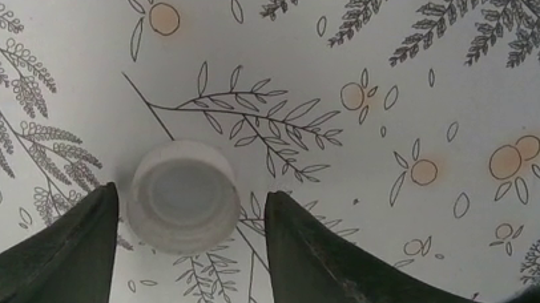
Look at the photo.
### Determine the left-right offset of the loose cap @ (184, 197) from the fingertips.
Left 0.2 cm

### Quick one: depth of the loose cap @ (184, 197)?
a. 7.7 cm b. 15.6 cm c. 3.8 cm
b

